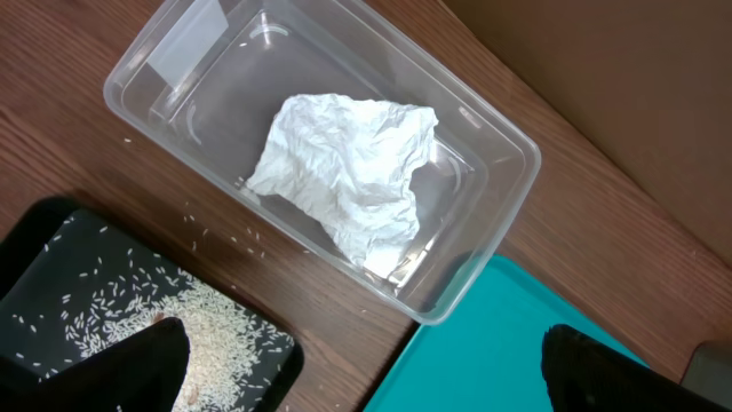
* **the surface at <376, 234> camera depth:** 35 cm
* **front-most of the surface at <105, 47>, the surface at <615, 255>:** the surface at <105, 47>
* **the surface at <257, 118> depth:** 38 cm
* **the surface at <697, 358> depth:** 47 cm
